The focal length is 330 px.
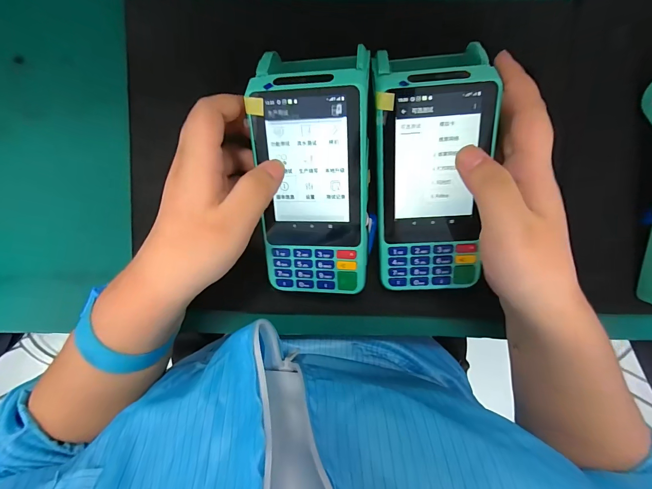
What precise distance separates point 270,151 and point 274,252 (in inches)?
2.84

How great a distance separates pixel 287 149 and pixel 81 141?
70.9 centimetres

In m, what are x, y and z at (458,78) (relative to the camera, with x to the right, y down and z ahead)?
(0.079, -0.099, 0.196)

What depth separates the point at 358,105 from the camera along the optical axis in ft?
0.63

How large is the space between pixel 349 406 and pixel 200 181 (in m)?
0.15

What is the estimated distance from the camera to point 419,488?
0.15m

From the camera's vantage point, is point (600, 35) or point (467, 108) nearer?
point (467, 108)

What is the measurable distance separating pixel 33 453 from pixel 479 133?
1.165 ft

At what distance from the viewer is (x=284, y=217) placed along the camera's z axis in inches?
8.99

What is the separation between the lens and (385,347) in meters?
0.32

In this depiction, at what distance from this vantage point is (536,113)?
18.1 cm

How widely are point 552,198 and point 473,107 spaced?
0.07m

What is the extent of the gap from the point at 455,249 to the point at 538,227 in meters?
0.07

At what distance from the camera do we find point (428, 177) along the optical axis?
0.716 feet

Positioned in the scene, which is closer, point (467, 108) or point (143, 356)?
point (467, 108)

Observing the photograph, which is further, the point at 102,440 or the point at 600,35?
the point at 600,35

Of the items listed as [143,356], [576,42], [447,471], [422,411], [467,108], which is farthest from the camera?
[576,42]

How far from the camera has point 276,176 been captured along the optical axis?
186 millimetres

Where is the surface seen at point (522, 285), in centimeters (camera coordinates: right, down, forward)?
(11.0, 2.3, 18.4)

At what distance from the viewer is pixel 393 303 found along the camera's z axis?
0.27 metres

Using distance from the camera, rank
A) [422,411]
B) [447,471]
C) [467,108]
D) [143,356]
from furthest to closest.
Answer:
[143,356], [467,108], [422,411], [447,471]

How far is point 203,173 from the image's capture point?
183mm

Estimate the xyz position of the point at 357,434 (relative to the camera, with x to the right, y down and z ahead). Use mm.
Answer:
(16, 98, 169)
